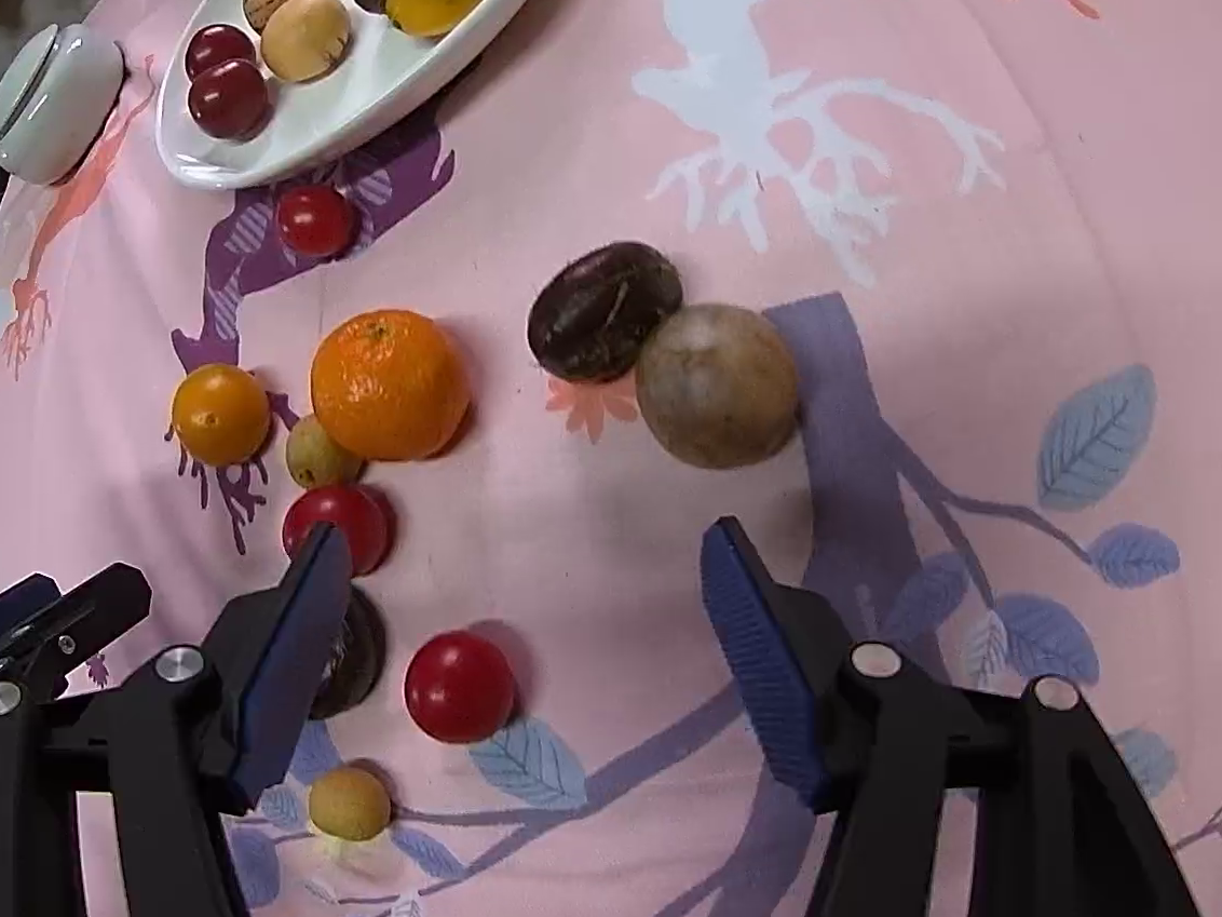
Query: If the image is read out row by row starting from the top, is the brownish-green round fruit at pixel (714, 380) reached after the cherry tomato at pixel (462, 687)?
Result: no
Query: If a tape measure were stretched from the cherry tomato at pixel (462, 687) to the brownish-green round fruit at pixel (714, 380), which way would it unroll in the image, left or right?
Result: right
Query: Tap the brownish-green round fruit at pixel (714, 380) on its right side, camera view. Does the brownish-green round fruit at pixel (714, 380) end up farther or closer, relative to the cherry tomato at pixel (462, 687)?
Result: closer
